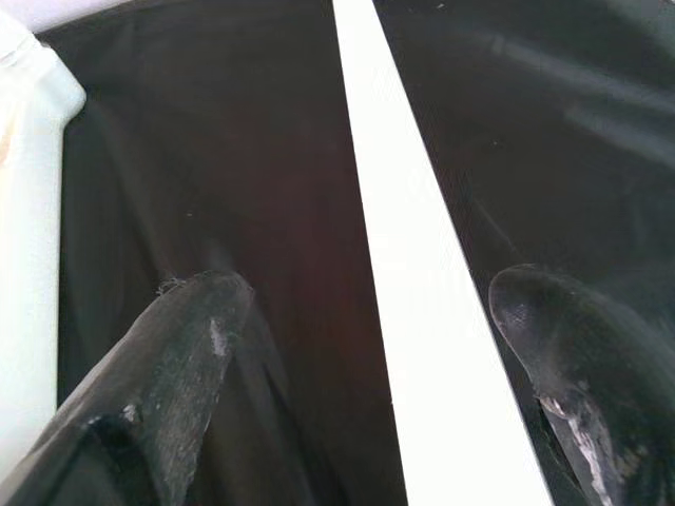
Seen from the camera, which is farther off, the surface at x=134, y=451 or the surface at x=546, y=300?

The surface at x=546, y=300.

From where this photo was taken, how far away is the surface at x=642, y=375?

6.0 cm.

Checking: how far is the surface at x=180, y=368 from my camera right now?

6.7 cm.

